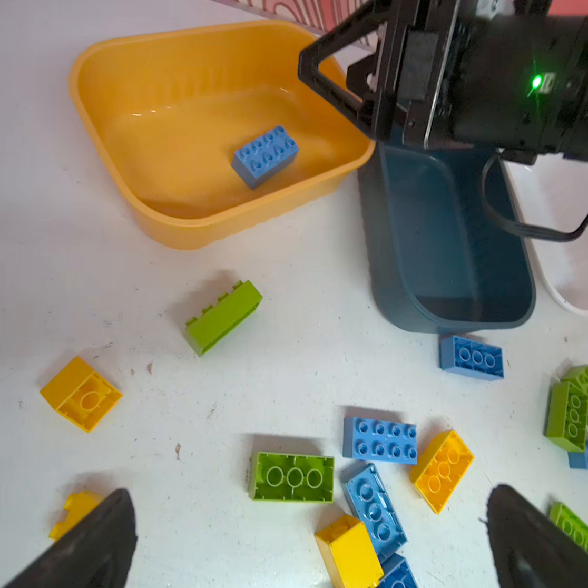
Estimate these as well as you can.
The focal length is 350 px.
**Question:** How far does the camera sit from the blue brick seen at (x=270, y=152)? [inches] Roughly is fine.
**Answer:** 14 in

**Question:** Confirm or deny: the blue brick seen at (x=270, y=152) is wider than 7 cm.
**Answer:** nope

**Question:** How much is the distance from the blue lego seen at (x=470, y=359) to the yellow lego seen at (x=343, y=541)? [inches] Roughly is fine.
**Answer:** 8 in

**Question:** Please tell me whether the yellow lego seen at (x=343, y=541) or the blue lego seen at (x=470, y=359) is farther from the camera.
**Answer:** the blue lego

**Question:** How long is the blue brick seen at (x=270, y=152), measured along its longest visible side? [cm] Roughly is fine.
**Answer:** 7 cm

